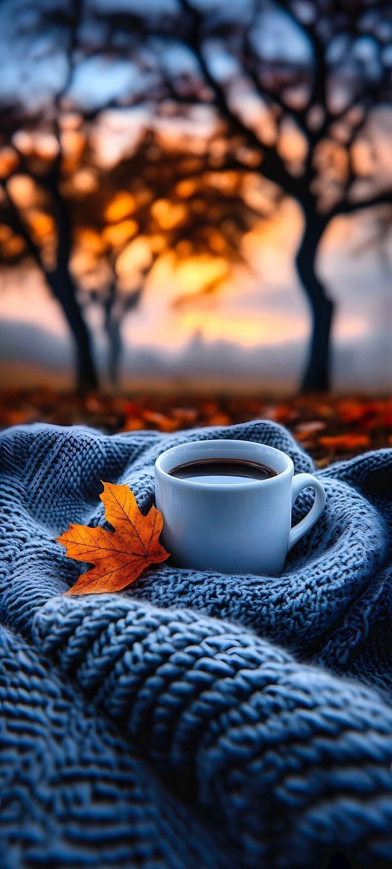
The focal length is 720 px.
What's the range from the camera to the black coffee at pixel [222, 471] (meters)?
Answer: 0.522m.
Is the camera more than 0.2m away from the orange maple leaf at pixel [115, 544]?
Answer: Yes.
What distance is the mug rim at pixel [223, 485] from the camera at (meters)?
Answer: 0.439m.
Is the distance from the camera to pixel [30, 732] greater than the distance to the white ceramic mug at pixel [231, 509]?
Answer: No.
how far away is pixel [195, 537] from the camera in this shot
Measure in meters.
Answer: 0.455m.
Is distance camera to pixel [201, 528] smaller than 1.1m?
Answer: Yes.
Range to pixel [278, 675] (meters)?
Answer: 0.355m.
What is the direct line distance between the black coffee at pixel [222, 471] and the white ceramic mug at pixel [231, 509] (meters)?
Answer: 0.083m.
